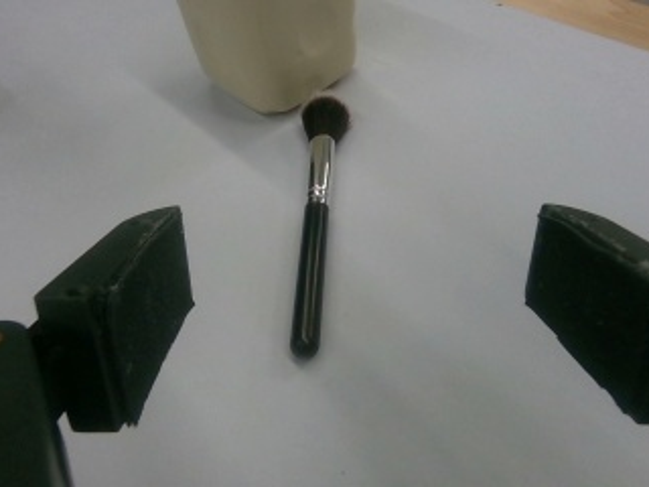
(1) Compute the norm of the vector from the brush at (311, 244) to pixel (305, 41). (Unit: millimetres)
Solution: Looks like 115 millimetres.
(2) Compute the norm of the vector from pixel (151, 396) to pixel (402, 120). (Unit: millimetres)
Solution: Looks like 191 millimetres.
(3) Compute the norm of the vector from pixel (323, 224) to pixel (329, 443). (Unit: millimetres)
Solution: Looks like 93 millimetres.
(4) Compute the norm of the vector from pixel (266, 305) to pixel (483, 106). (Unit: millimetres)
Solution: Looks like 171 millimetres.
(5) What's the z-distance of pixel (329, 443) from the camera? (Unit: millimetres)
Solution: Maybe 155 millimetres.
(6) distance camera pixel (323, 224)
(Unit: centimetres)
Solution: Its depth is about 20.3 centimetres.
